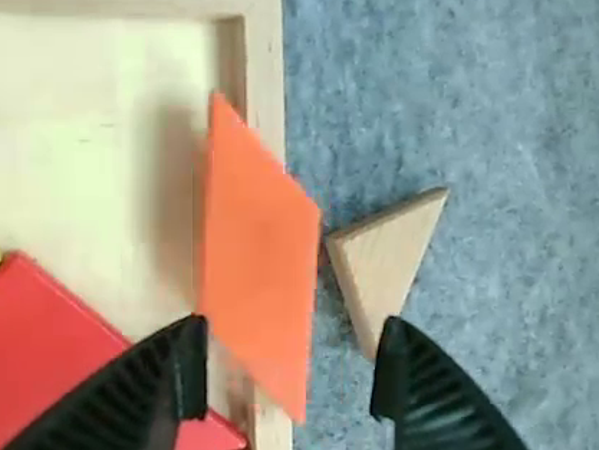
distance camera the surface at (108, 296)
Answer: roughly 14.0 centimetres
distance camera the surface at (500, 306)
Answer: roughly 18.8 centimetres
distance camera the surface at (504, 9)
Answer: roughly 17.5 centimetres
distance camera the surface at (389, 9)
Answer: roughly 16.1 centimetres
distance camera the surface at (510, 216)
Answer: roughly 18.5 centimetres
distance camera the surface at (336, 426)
Answer: roughly 17.1 centimetres
The surface at (108, 94): less than 20 centimetres from camera? True or false?
Answer: true
Length of the straight line joining the surface at (108, 94) and the surface at (108, 296)?
Answer: roughly 4.4 centimetres
